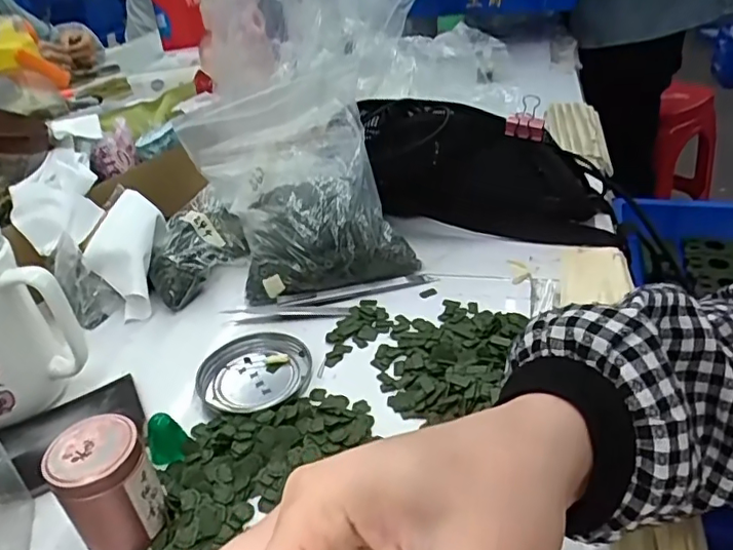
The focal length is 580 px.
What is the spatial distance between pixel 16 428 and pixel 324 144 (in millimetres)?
318

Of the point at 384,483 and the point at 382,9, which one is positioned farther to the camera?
the point at 382,9

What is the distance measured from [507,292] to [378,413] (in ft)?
0.531

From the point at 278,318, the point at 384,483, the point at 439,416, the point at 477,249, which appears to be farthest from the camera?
the point at 477,249

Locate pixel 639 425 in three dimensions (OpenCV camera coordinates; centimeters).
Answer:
(9.5, 5.3, 20.3)

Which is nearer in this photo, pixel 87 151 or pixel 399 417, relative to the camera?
pixel 399 417

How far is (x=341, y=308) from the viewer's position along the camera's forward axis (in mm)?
470

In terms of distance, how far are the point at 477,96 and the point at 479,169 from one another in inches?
12.83

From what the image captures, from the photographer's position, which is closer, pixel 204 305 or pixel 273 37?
pixel 204 305

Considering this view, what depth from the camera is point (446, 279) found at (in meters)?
0.495

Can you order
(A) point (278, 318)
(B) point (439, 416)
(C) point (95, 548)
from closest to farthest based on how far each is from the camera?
(C) point (95, 548), (B) point (439, 416), (A) point (278, 318)

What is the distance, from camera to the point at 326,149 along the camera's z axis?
0.509 m

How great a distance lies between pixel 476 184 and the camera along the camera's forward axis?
531mm

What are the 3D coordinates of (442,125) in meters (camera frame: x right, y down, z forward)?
(0.071, -0.138, 0.538)

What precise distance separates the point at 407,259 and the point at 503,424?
0.318 meters

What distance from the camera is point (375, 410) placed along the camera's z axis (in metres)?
0.378

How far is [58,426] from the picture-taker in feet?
1.274

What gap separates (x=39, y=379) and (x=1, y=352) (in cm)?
3.3

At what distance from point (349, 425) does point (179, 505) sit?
0.108 m

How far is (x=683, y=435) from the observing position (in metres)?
0.203

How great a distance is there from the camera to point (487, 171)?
0.530 metres

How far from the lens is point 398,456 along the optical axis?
16.5cm

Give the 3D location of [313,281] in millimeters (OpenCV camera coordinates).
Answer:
(-43, 5, 476)
